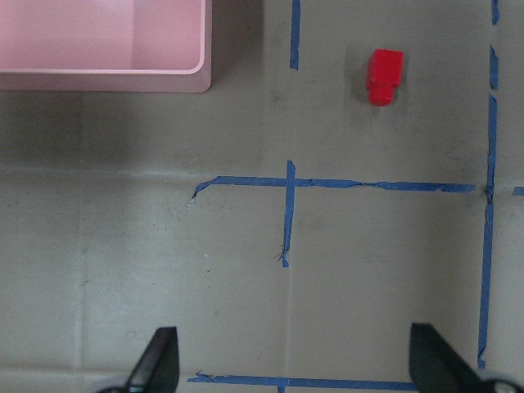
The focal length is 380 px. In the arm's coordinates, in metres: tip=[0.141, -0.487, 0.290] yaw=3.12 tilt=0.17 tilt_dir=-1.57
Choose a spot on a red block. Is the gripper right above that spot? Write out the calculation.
Red block: at (383, 75)
Spot straight below the gripper: (276, 258)
Gap right in the image ≈ 0.123 m
Gap up in the image ≈ 0.203 m
Image right, in the arm's axes = (cos(yaw), sin(yaw)) = (cos(3.12), sin(3.12)) = (-1.000, 0.022)
Image up, in the arm's axes = (-sin(yaw), cos(yaw)) = (-0.022, -1.000)
Move = gap right × image right + gap up × image up = 0.123 × (-1.000, 0.022) + 0.203 × (-0.022, -1.000) = (-0.127, -0.200) m
Target = tip + move = (0.141, -0.487) + (-0.127, -0.200) = (0.014, -0.687) m
Length of the move = √((-0.127)² + (-0.200)²) = 0.237 m
Lined up (within 0.02 m)? 0.237 ≥ 0.02, so no
